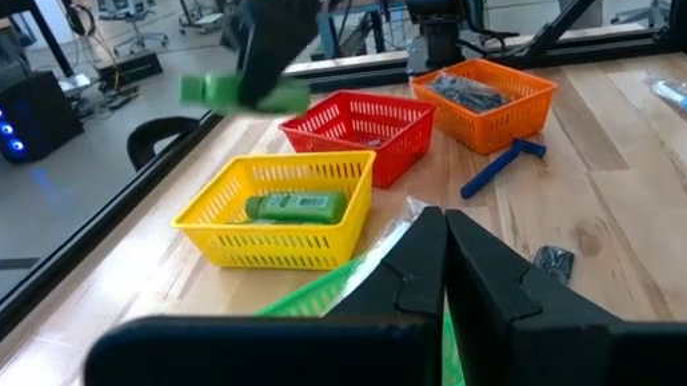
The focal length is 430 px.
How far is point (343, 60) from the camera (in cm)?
82.5
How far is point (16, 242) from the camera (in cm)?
200.0
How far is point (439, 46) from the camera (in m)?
0.68
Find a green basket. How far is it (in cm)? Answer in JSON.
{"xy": [310, 299], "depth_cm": 27.0}
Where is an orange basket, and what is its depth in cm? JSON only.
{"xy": [487, 131], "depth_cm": 46.2}
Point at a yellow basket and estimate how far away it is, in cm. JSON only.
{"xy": [303, 246], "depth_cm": 34.5}
